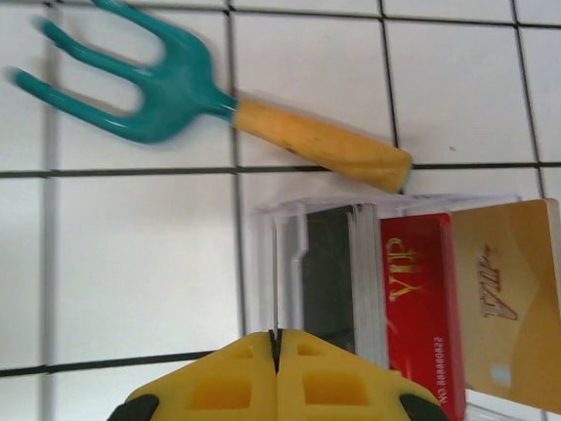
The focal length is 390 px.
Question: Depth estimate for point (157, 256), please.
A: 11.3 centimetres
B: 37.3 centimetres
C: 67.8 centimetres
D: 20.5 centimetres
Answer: D: 20.5 centimetres

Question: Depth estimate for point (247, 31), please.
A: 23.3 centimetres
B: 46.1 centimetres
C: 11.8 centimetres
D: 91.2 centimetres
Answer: A: 23.3 centimetres

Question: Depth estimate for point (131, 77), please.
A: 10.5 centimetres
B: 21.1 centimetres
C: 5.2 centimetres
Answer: B: 21.1 centimetres

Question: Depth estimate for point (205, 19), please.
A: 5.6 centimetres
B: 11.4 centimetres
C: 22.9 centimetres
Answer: C: 22.9 centimetres

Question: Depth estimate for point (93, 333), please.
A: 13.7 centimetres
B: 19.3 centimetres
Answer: B: 19.3 centimetres

